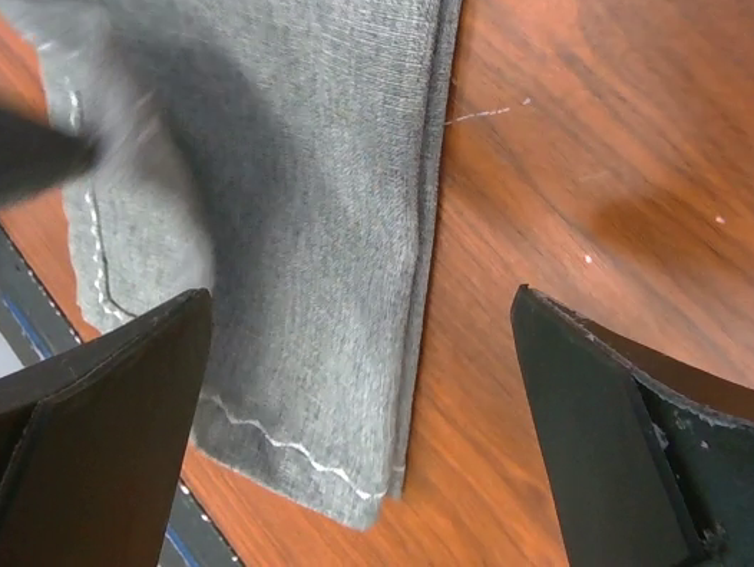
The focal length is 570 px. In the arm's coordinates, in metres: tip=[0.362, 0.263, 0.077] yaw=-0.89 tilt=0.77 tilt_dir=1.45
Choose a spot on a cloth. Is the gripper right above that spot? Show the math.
Cloth: at (250, 42)
Spot straight below the gripper: (460, 231)
Offset right in the image: about -0.093 m
Offset up in the image: about 0.061 m
Image right, in the arm's axes = (cos(yaw), sin(yaw)) = (cos(-0.89), sin(-0.89)) = (0.629, -0.777)
Image up, in the arm's axes = (-sin(yaw), cos(yaw)) = (0.777, 0.629)
Move = offset right * image right + offset up * image up = -0.093 * (0.629, -0.777) + 0.061 * (0.777, 0.629) = (-0.011, 0.111) m
New position = tip + move = (0.362, 0.263) + (-0.011, 0.111) = (0.351, 0.374) m
Length of the move = sqrt((-0.011)^2 + 0.111^2) = 0.112 m
Lined up (within 0.02 m)? 0.112 >= 0.02, so no
